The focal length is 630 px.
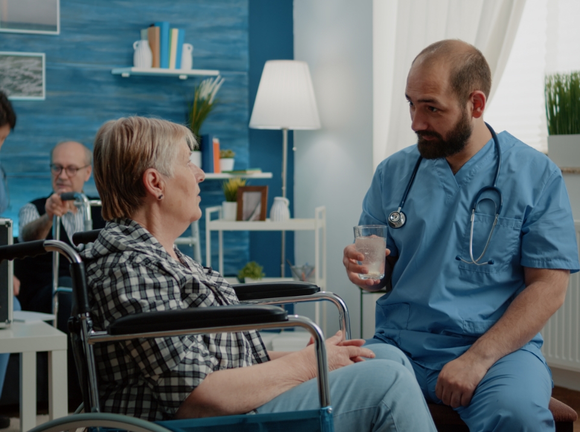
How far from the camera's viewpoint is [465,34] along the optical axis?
2711 millimetres

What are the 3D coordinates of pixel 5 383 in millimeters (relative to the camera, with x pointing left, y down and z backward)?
(1164, 685, -2561)

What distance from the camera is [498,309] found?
161 centimetres

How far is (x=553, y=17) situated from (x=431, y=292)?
1.69 meters

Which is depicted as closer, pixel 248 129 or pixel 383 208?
pixel 383 208

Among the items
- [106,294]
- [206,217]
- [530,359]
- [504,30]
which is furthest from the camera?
[206,217]

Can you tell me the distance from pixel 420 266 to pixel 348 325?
31 centimetres

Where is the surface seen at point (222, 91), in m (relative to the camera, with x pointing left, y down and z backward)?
(0.42, -0.78, -3.90)

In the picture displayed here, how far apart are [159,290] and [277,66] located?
8.42ft

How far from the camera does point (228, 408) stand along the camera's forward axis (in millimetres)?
1149

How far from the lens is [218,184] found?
394 centimetres

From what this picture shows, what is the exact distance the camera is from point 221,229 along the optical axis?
348 cm

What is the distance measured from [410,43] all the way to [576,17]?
0.73m

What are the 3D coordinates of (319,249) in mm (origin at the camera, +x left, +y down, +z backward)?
(-189, 212, -3988)

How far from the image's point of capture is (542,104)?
284 centimetres

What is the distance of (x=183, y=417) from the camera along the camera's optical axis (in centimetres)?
115

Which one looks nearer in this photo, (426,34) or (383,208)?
(383,208)

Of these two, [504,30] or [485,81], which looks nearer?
[485,81]

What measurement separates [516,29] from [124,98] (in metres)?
2.23

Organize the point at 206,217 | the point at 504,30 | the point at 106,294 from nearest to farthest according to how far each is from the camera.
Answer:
1. the point at 106,294
2. the point at 504,30
3. the point at 206,217

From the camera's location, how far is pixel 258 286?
151cm

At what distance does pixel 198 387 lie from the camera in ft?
3.70

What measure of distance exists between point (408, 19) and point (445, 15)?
0.24 m
